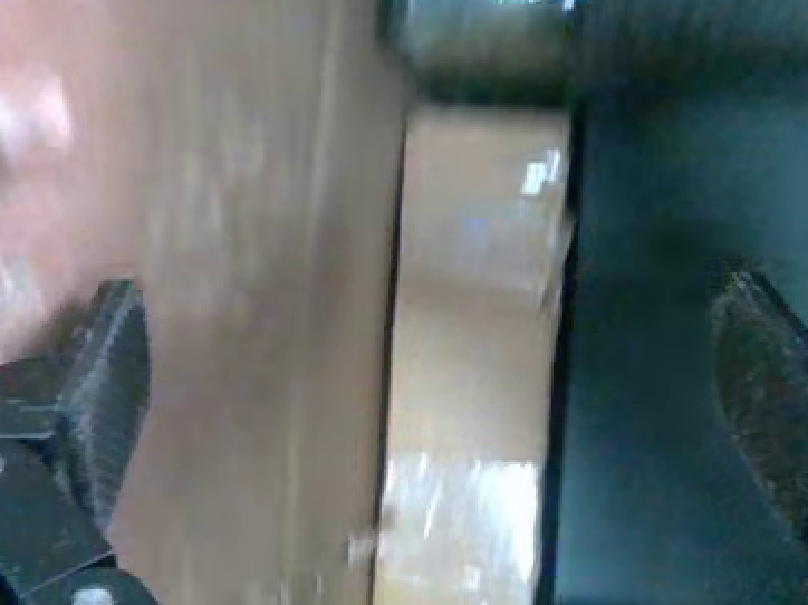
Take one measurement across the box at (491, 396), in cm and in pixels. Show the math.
True size ~ 4.9 cm
Edges: (390, 389), (553, 401)
Apparent size = sqrt((553 - 390)**2 + (401 - 389)**2) = 163 px
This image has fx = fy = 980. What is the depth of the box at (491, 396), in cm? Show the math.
Depth = focal length * true size / apparent size = 980 * 4.9 / 163 = 29.5 cm
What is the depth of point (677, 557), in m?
0.323
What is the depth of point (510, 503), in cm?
29.5
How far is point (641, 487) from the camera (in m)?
0.324
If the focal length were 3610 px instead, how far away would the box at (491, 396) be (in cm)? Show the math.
Depth = focal length * true size / apparent size = 3610 * 4.9 / 163 = 108.5 cm
